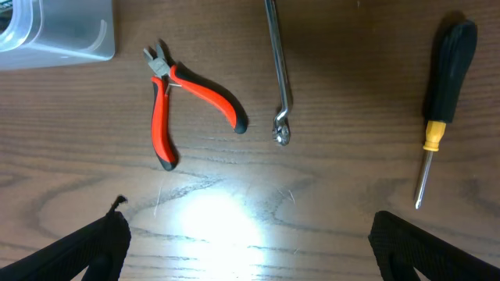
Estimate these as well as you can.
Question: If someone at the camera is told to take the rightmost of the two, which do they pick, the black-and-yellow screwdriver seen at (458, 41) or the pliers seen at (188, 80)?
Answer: the black-and-yellow screwdriver

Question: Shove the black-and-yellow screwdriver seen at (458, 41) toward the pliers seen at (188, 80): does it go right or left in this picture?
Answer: left

